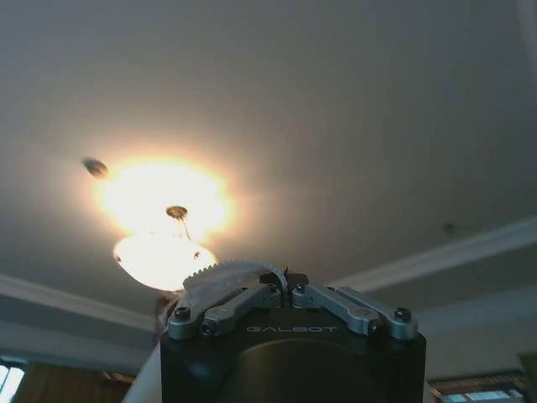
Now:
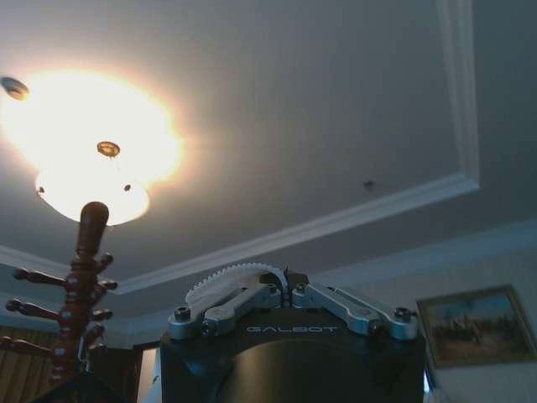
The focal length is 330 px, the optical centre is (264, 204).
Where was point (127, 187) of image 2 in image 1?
[197, 254]
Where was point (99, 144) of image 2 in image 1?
[168, 210]
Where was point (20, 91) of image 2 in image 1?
[101, 171]
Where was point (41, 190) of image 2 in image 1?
[118, 259]
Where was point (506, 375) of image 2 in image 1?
out of view
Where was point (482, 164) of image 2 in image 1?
out of view
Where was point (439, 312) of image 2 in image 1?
out of view
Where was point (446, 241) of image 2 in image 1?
out of view
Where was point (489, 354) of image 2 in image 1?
out of view
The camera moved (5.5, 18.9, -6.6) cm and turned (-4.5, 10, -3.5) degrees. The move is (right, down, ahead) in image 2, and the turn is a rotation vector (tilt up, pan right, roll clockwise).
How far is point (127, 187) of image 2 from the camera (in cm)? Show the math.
Same point in image 1: (197, 254)
Lens distortion: small
With the camera's turn undone = (197, 254) rotated by (4.5, -10, 3.5) degrees = (133, 223)
Disparity in y = 223 - 187 = 36 px
Pixels from centre = 223 - 204 = 19 px
Depth = (focal length · move down - pixels from centre · move ahead) / disparity = (330 · 18.9 - 19 · (-6.6)) / 36 = (6237 - (-125.4)) / 36 = 6362.4 / 36 = 176.7 cm
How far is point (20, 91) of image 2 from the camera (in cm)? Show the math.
Same point in image 1: (101, 171)
Lens distortion: small
With the camera's turn undone = (101, 171) rotated by (4.5, -10, 3.5) degrees = (22, 126)
Disparity in y = 126 - 91 = 35 px
Pixels from centre = 126 - 204 = -78 px
Depth = (focal length · move down - pixels from centre · move ahead) / disparity = (330 · 18.9 - (-78) · (-6.6)) / 35 = (6237 - 514.8) / 35 = 5722.2 / 35 = 163.5 cm
